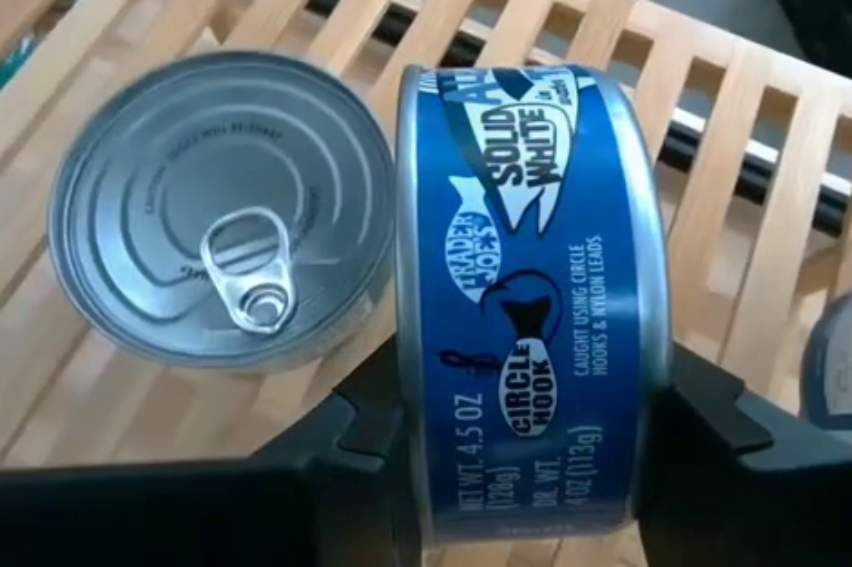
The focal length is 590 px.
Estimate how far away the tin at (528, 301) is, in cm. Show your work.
Real size: about 3.4 cm
Edge pixels: (399, 306), (666, 296)
Size in pixels = sqrt((666 - 399)^2 + (306 - 296)^2) = 267 px
Distance from the camera = focal length * real size / size in pixels = 590 * 3.4 / 267 = 7.5 cm
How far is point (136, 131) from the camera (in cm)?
15.2
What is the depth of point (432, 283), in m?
0.074
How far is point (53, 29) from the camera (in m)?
0.199
